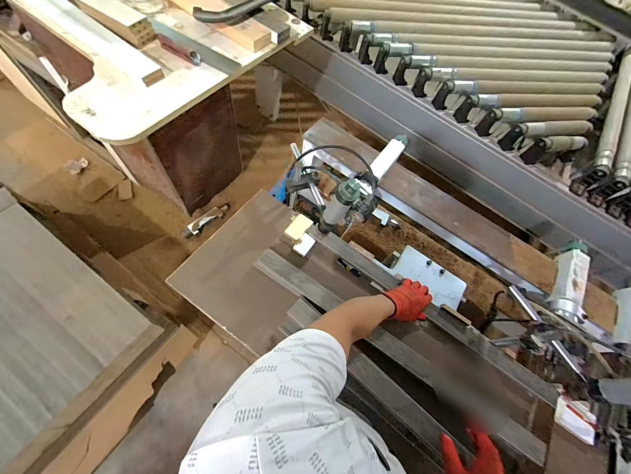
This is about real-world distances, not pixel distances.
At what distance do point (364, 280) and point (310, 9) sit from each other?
1290 mm

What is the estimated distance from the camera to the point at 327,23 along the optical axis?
4.083 feet

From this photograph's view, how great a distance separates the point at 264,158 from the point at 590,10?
2306mm

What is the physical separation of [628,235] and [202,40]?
1.655 meters

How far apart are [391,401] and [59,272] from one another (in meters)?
1.231

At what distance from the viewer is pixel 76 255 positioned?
41.11 inches

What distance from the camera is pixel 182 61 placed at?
750 millimetres

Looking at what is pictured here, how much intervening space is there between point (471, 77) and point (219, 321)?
1371 mm

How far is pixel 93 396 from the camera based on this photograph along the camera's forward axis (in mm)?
976

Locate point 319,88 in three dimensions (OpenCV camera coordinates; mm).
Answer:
(22, -847, 1528)

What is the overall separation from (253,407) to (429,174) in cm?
147.9

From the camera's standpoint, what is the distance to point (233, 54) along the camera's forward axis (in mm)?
802

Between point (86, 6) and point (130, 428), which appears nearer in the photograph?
point (86, 6)

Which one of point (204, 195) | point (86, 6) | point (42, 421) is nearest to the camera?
point (86, 6)

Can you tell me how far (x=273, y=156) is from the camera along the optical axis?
6.281 ft

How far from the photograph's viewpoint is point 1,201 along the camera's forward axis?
1.082 metres

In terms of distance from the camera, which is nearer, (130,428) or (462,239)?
(462,239)

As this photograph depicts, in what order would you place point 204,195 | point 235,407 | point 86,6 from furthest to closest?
1. point 204,195
2. point 86,6
3. point 235,407

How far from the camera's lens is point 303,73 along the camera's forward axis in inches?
59.93

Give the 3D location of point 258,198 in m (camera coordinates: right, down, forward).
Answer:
(-0.175, -0.117, 0.824)

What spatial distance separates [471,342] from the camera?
708 mm

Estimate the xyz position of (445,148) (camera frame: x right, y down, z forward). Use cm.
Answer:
(65.2, -44.6, 134.7)
